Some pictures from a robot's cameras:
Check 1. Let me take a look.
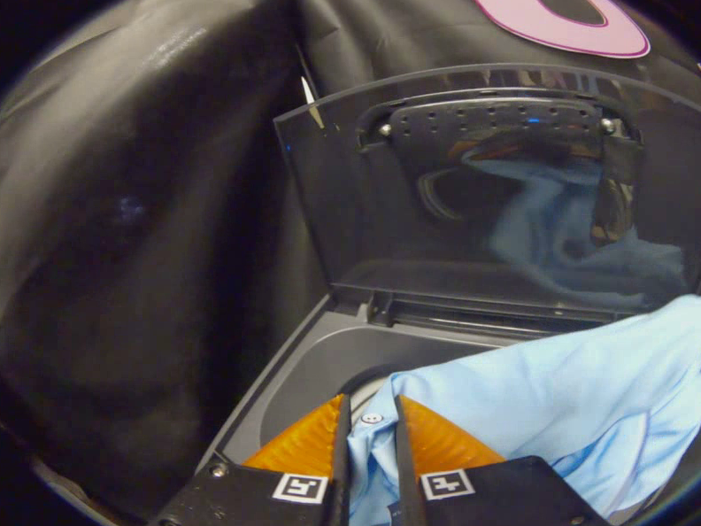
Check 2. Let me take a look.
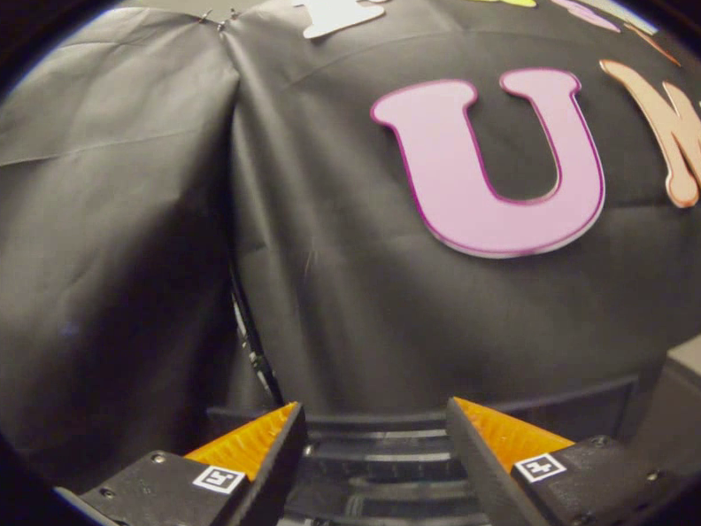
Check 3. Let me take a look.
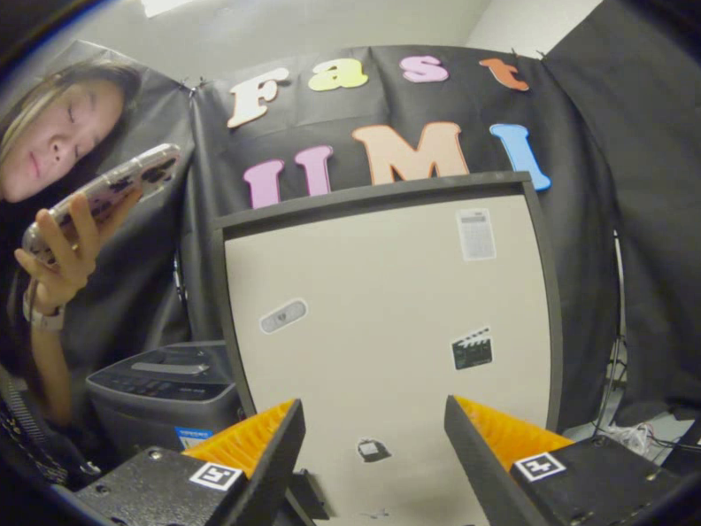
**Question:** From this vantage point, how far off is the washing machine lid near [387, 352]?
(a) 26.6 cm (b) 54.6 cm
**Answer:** (a)

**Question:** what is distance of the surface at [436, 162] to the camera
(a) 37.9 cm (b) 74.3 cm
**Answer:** (b)

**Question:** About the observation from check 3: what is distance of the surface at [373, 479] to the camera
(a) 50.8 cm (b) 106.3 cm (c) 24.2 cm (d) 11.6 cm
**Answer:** (c)

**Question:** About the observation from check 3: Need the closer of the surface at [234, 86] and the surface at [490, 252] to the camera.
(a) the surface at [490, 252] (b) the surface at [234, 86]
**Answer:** (a)

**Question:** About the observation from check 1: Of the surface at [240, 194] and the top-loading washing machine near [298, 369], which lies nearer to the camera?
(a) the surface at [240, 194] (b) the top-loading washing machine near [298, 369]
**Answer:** (b)

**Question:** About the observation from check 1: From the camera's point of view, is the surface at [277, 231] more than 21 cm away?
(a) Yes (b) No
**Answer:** (a)

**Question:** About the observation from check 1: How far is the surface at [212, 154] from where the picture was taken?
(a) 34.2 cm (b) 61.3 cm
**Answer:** (a)

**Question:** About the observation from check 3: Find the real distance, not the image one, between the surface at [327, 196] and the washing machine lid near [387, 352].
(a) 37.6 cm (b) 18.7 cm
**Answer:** (b)

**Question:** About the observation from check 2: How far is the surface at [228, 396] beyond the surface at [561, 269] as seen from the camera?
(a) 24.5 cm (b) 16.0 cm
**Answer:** (b)

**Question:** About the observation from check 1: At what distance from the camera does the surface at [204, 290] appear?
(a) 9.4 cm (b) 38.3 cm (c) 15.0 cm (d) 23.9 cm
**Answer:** (b)

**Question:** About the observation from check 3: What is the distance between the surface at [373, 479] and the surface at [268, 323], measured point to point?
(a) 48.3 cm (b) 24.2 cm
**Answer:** (b)

